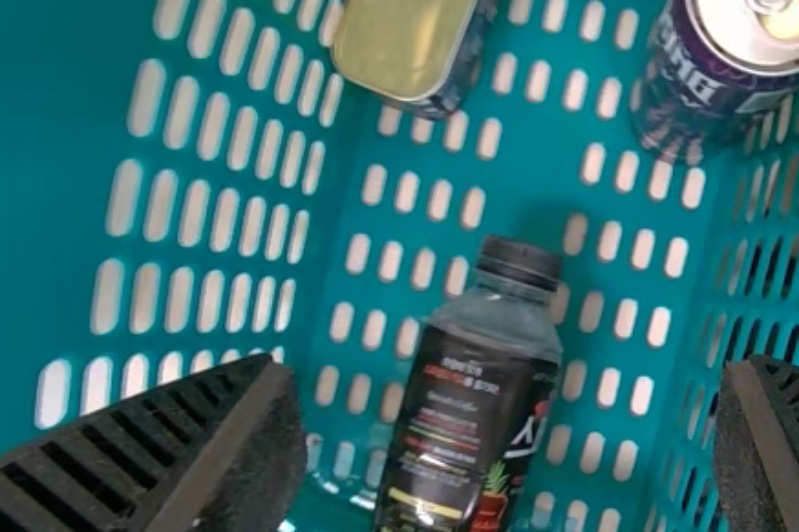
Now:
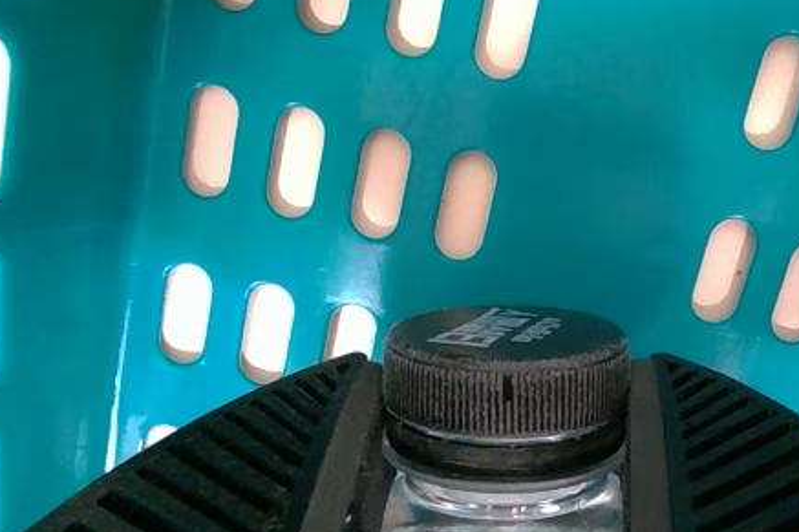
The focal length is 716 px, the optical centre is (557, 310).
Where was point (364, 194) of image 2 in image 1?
[433, 206]
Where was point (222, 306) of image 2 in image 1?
[373, 252]
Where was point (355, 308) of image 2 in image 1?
[427, 252]
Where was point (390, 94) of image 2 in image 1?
[444, 167]
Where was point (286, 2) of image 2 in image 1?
[406, 135]
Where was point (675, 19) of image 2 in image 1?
[551, 138]
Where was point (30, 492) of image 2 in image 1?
[297, 319]
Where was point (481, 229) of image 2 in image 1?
[478, 219]
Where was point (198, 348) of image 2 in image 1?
[362, 270]
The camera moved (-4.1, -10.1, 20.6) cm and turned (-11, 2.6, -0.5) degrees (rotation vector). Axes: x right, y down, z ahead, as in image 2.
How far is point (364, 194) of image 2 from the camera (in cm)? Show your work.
In image 1: (433, 206)
Lens distortion: small
With the camera's turn undone = (433, 206) rotated by (11, -2.6, 0.5) degrees = (394, 57)
Parallax in y = 57 - 194 = -137 px
Pixels from centre = 57 - 310 = -253 px
Depth = (focal length * move down - pixels from centre * move ahead) / parallax = (716 * (-10.1) - (-253) * 20.6) / (-137) = (-7231.6 - (-5211.8)) / (-137) = -2019.8 / (-137) = 14.7 cm
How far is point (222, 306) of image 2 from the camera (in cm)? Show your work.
In image 1: (373, 252)
Lens distortion: small
With the camera's turn undone = (373, 252) rotated by (11, -2.6, 0.5) degrees = (332, 106)
Parallax in y = 106 - 306 = -200 px
Pixels from centre = 106 - 310 = -204 px
Depth = (focal length * move down - pixels from centre * move ahead) / parallax = (716 * (-10.1) - (-204) * 20.6) / (-200) = (-7231.6 - (-4202.4)) / (-200) = -3029.2 / (-200) = 15.1 cm
